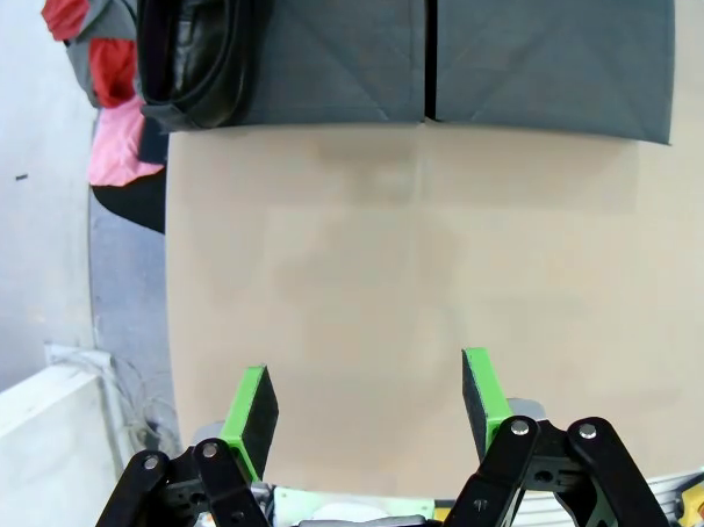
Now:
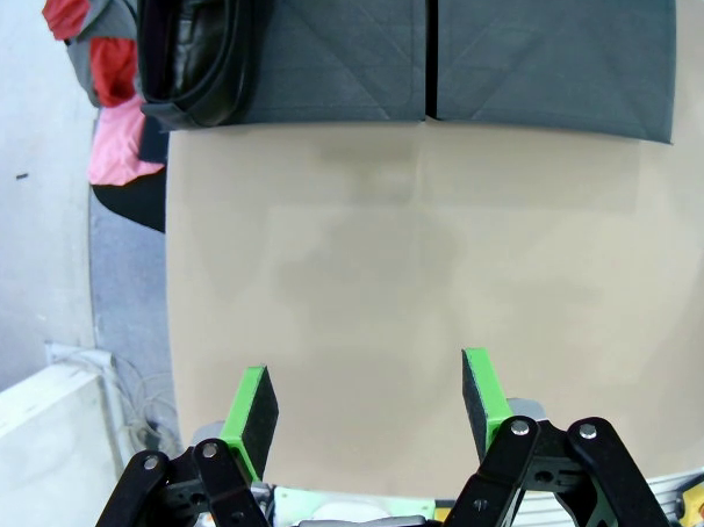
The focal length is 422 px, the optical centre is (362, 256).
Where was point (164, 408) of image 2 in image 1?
[164, 408]
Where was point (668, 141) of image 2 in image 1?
[667, 142]
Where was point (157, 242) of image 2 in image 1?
[156, 242]
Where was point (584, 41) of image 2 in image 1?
[583, 42]
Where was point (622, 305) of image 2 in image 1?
[620, 306]
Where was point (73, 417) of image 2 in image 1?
[73, 417]
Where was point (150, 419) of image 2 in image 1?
[150, 420]
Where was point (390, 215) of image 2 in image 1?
[389, 216]
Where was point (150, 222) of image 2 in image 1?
[150, 223]
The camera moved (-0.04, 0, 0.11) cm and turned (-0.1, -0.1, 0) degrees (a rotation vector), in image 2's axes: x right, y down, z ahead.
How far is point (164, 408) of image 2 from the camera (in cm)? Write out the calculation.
In image 1: (164, 408)
Lens distortion: too large to triangulate
Depth by eye ~ 140.7 cm
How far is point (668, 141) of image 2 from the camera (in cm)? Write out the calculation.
In image 1: (667, 142)
Lens distortion: too large to triangulate
Depth by eye ~ 29.2 cm
